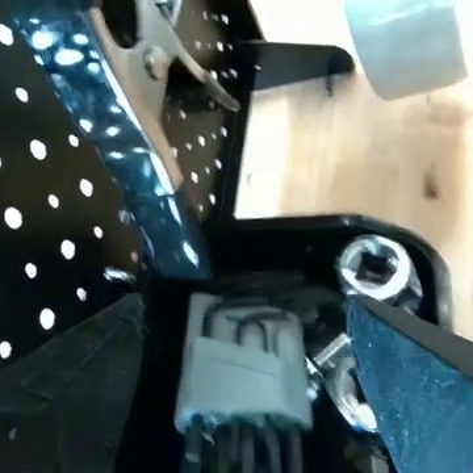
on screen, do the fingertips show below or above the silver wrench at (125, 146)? below
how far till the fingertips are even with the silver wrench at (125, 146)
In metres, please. 0.014
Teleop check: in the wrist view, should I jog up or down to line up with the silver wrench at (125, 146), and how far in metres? up 0.041
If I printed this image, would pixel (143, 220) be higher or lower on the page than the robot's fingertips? higher
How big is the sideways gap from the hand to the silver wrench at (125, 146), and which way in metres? left 0.032
